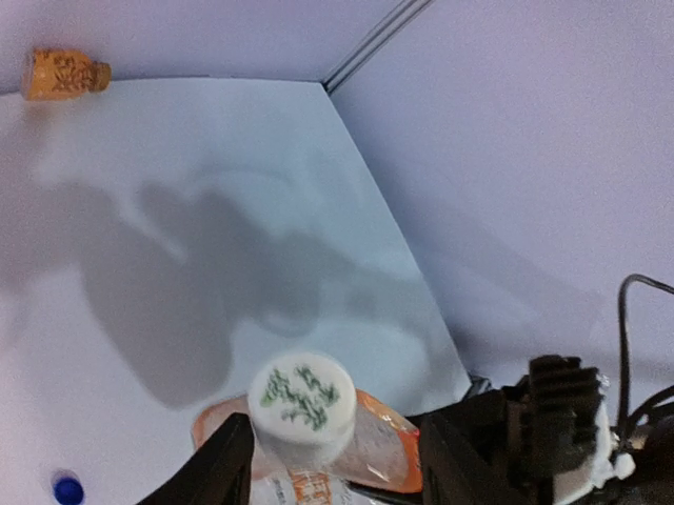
which closer to fingertip, the dark blue cap at column 66, row 484 or the white cap at column 302, row 402
Comparing the dark blue cap at column 66, row 484 with the white cap at column 302, row 402, the fingertips are nearer to the white cap.

